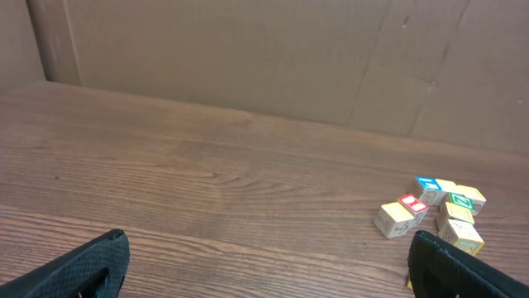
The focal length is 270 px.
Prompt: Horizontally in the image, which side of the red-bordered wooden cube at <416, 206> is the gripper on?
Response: Left.

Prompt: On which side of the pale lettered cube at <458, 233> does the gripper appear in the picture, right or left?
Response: Left.

